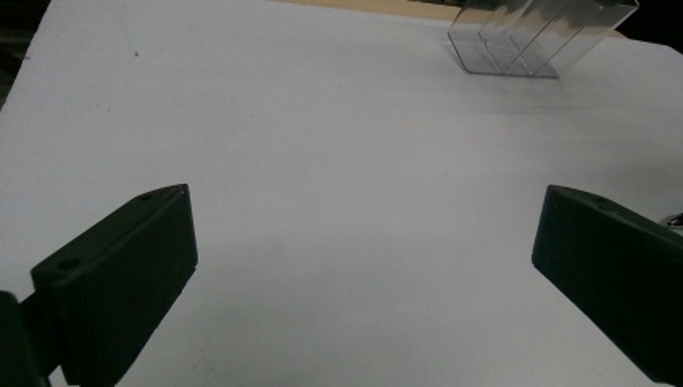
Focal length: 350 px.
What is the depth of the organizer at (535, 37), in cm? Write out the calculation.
True size ≈ 15.0 cm
Opposite edges: (448, 38), (601, 38)
Apparent size = 601 - 448 = 153 px
Depth = focal length * true size / apparent size = 350 * 15.0 / 153 = 34.3 cm
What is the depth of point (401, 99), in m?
0.282
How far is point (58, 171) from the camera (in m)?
0.171
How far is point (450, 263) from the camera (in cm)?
19.2
